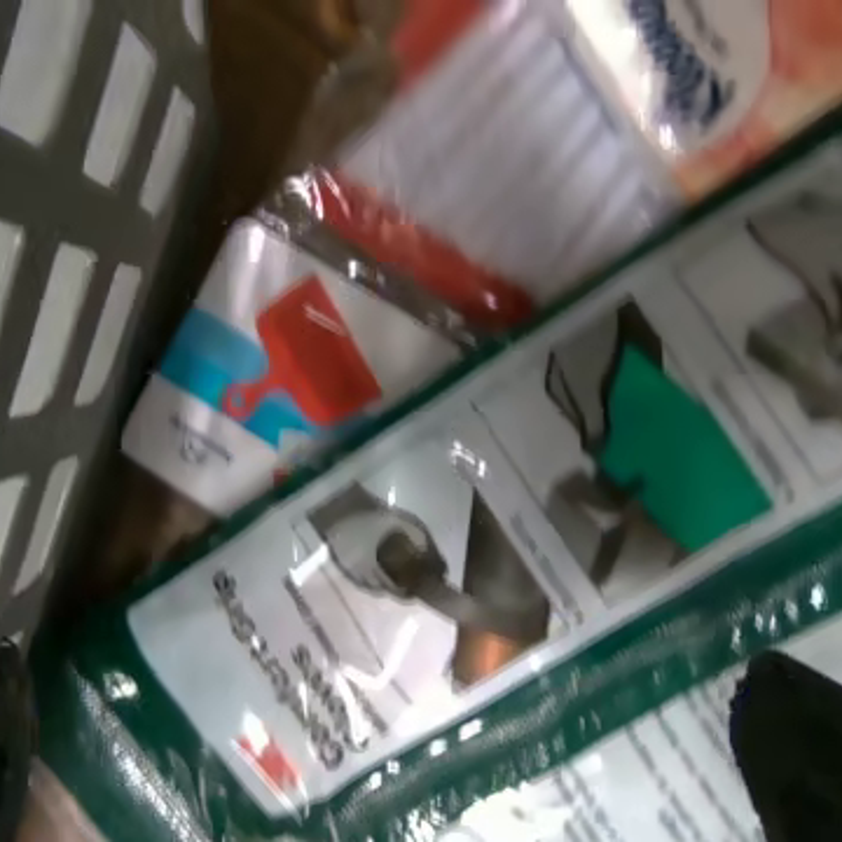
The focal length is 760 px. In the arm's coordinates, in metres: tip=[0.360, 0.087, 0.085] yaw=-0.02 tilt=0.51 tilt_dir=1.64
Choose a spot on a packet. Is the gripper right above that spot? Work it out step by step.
Packet: pixel (581, 113)
Spot straight below the gripper: (394, 587)
Error right in the image ≈ 0.039 m
Error up in the image ≈ 0.104 m
Image right, in the arm's axes = (cos(yaw), sin(yaw)) = (cos(-0.02), sin(-0.02)) = (1.000, -0.020)
Image up, in the arm's axes = (-sin(yaw), cos(yaw)) = (0.020, 1.000)
Move = error right · image right + error up · image up = 0.039 · (1.000, -0.020) + 0.104 · (0.020, 1.000) = (0.041, 0.103) m
Goal = tip + move = (0.360, 0.087) + (0.041, 0.103) = (0.401, 0.190) m
Length of the move = √(0.041² + 0.103²) = 0.111 m
Lined up (within 0.02 m)? 0.111 ≥ 0.02, so no
